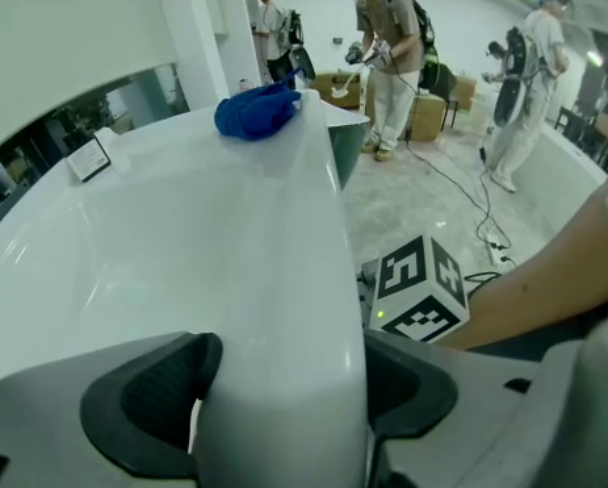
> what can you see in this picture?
a glossy white basin or tub, blue cloth, gripper jaws, a patterned cube, an arm, people, boxes and cables
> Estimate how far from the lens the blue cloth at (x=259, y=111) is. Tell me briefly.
0.19 m.
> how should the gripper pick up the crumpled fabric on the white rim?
pinch a raised fold of it and lift gently so the jaws don't scrape the glossy surface.
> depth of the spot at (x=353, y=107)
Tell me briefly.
Approximately 2.57 m.
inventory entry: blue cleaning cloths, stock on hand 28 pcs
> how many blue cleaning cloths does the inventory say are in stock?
28 pcs
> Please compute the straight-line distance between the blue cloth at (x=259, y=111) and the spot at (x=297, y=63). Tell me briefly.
Just about 2.39 m.
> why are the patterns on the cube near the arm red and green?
they aren't, the cube's patterns are black and white.
